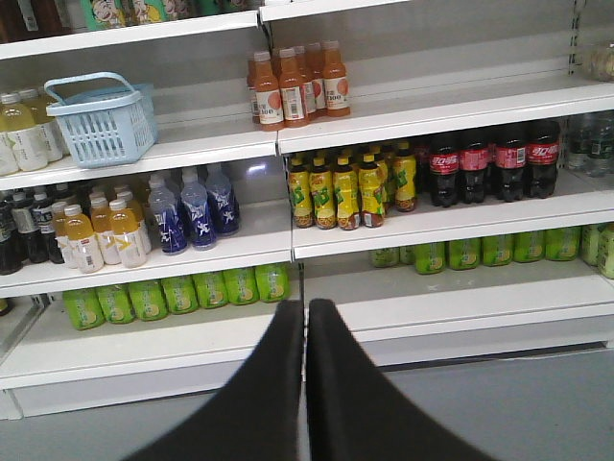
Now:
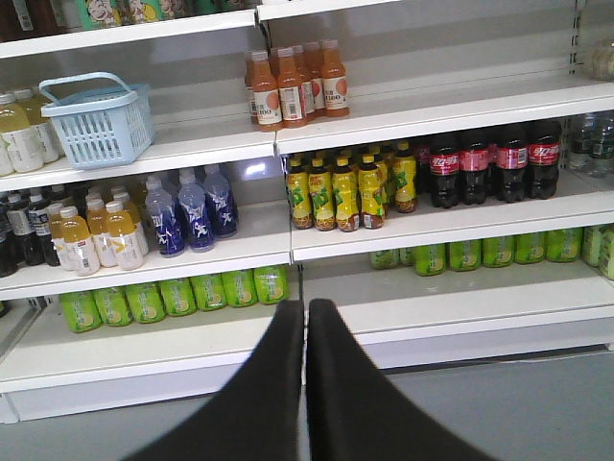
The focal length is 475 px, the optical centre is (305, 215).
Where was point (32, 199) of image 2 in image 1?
[36, 197]
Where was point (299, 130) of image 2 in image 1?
[301, 129]
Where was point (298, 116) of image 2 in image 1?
[300, 116]
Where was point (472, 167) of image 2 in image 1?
[471, 166]
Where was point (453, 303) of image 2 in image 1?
[452, 301]
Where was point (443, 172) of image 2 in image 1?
[443, 171]
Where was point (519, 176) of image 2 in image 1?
[518, 175]
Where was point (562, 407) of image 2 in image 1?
[560, 404]
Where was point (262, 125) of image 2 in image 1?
[264, 124]
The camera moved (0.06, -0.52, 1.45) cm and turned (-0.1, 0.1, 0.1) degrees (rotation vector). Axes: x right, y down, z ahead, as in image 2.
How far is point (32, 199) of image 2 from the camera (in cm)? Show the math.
Match in image 1: (36, 197)
Lens distortion: small
Without the rotation = (36, 197) rotated by (0.1, -0.1, -0.1) degrees = (35, 197)
Shift in x = 35 - 32 = 3 px, too small to triangulate
Depth ≈ 130.5 cm
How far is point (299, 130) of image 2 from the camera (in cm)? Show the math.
Match in image 1: (301, 129)
Lens distortion: small
Without the rotation = (301, 129) rotated by (0.1, -0.1, -0.1) degrees = (300, 128)
Shift in y = 128 - 130 = -2 px, too small to triangulate
Depth ≈ 122.2 cm
